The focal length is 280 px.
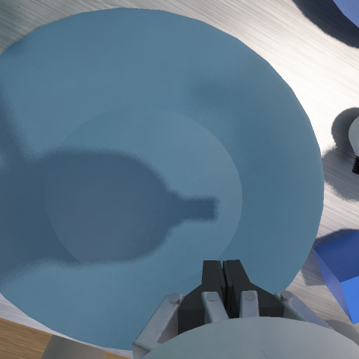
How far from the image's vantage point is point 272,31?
0.172 metres

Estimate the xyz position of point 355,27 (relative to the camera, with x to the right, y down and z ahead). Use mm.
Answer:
(109, -94, 171)

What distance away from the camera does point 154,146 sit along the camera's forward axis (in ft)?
0.632

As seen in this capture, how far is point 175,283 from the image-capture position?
0.231 metres

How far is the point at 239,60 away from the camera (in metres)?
0.161

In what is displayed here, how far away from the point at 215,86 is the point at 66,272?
176 millimetres

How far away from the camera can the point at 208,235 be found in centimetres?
21.6

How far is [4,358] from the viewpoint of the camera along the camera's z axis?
1.343 m

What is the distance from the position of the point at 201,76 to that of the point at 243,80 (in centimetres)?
2.5

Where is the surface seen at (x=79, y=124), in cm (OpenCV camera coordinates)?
(-6.5, -3.6, 18.7)

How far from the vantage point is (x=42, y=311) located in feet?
0.728

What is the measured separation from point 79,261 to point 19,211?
0.058 meters

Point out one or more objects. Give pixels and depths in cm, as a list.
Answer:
- plate (130,170): 19.8 cm

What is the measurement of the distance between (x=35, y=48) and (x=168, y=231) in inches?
5.62

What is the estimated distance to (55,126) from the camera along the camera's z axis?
185mm
